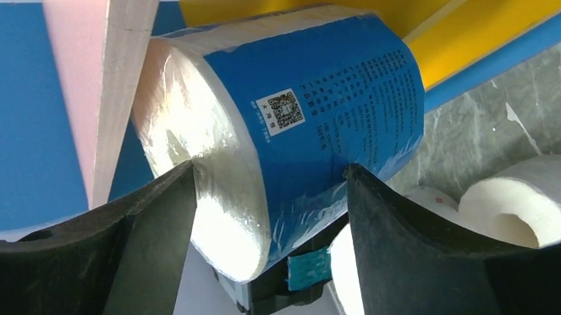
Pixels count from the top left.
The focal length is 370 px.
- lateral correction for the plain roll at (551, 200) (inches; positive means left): -8.6
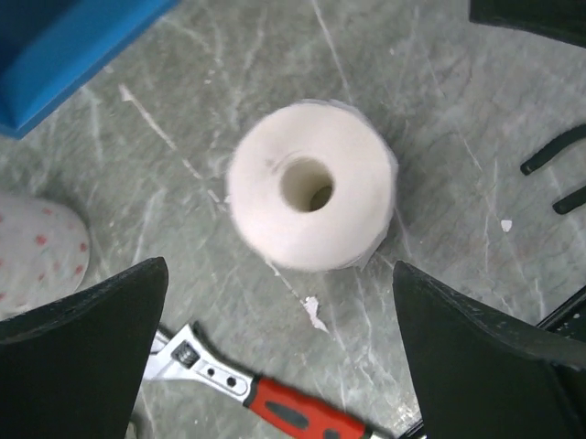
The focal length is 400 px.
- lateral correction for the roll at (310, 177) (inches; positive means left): -0.6
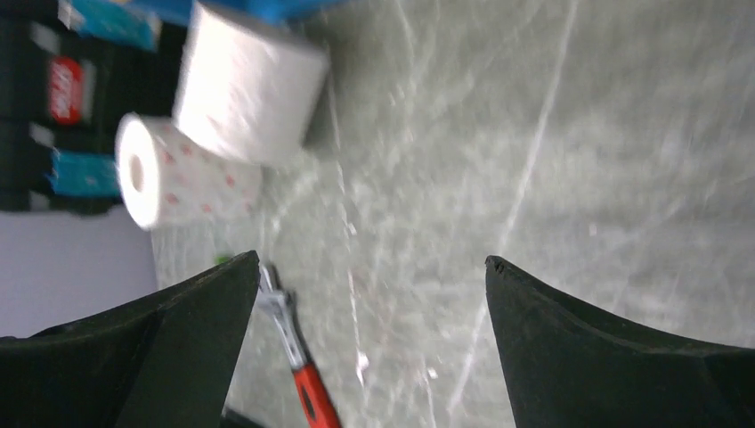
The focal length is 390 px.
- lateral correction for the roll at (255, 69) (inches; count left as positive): +3.6
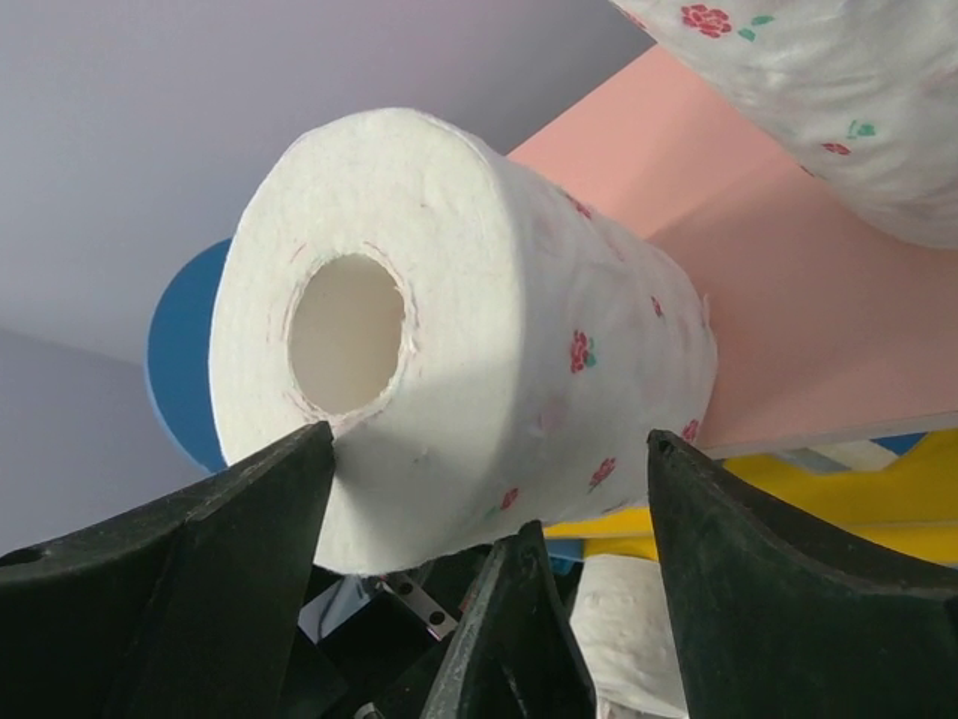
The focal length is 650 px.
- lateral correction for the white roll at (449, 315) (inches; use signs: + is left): +0.3
